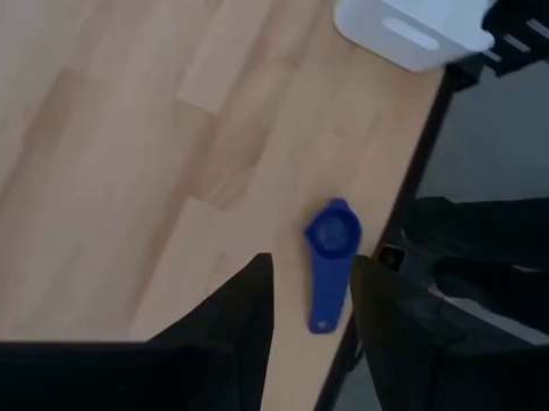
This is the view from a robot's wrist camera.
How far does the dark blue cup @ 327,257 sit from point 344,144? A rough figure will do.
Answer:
About 5 inches.
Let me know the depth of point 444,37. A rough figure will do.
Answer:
About 12 inches.
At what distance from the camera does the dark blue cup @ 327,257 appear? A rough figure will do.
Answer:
About 14 inches.
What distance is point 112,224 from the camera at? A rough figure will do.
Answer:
About 13 inches.
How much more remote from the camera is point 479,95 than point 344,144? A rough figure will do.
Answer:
About 40 inches.
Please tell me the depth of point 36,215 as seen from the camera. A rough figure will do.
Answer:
About 12 inches.
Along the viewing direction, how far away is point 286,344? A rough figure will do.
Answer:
About 14 inches.
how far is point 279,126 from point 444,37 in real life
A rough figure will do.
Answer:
About 6 inches.
